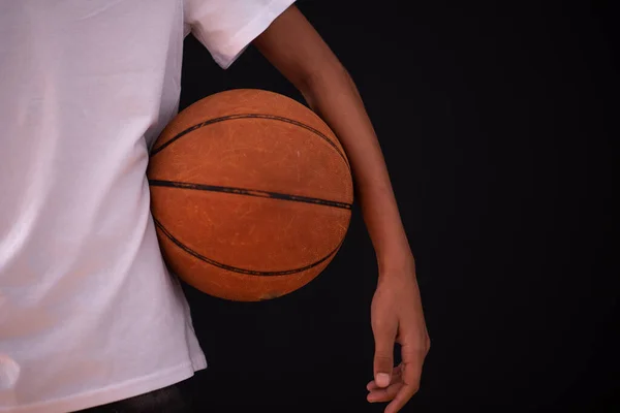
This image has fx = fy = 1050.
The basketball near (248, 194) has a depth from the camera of 1172 millimetres.
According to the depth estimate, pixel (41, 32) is 1143 millimetres from the camera.
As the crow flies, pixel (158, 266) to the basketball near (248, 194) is 134 millimetres.
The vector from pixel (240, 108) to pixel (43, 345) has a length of 346 millimetres.
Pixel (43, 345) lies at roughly 1147 millimetres from the camera.
